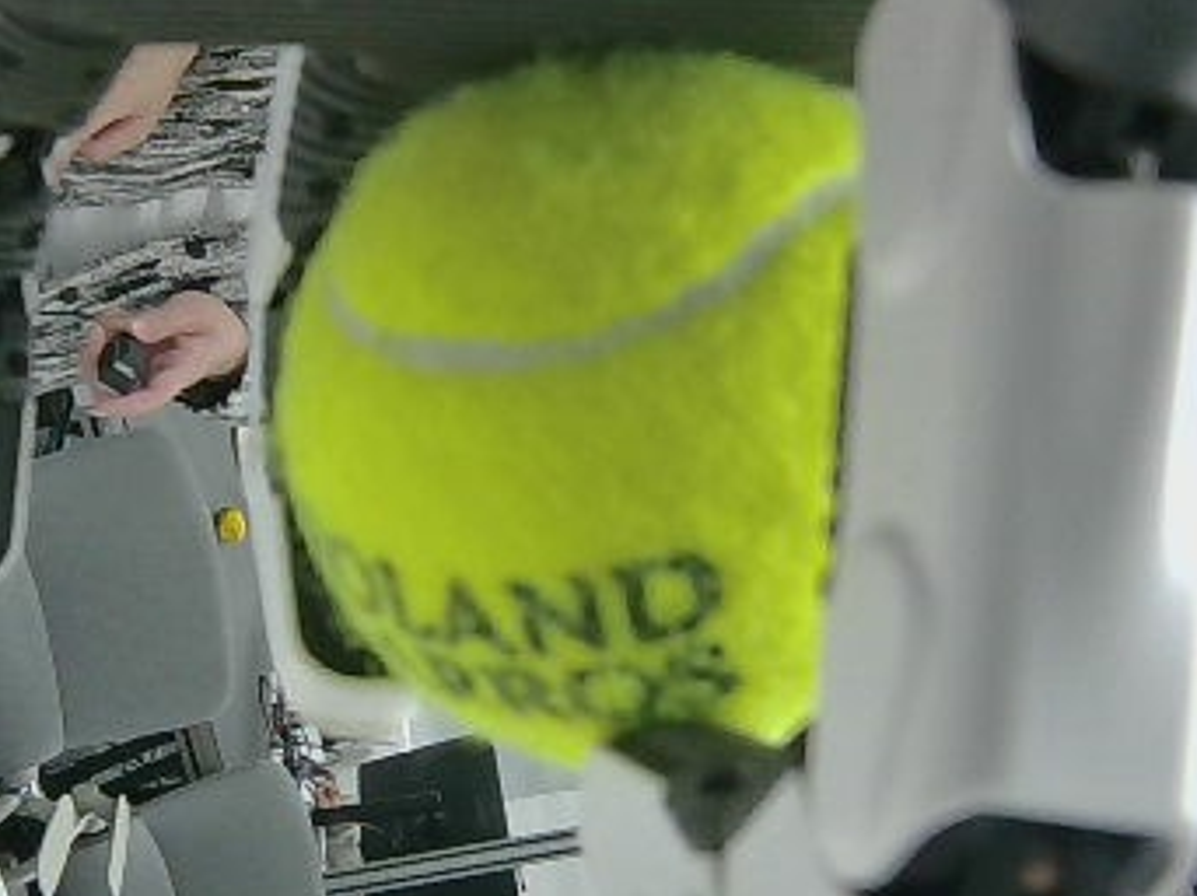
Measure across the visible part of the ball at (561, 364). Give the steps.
Actual size: about 5.0 cm
Endpoints: (530, 749), (587, 62)
Apparent size = sqrt((587 - 530)^2 + (749 - 62)^2) = 689 px
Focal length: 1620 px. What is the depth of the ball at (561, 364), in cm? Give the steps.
Distance from the camera = focal length * actual size / apparent size = 1620 * 5.0 / 689 = 11.8 cm
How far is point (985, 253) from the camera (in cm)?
7.6
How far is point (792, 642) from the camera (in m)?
0.112
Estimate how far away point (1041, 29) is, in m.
0.074
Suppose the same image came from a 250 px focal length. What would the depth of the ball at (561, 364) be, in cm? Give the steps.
Distance from the camera = focal length * actual size / apparent size = 250 * 5.0 / 689 = 1.8 cm
